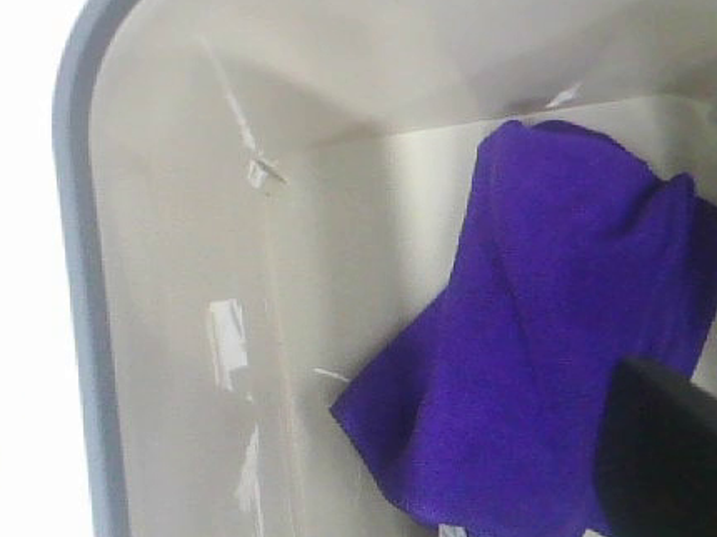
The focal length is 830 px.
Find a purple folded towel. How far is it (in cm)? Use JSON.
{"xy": [542, 334], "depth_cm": 32.7}
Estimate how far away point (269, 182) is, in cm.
37.3
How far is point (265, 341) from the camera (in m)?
0.357
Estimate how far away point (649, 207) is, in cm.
33.4
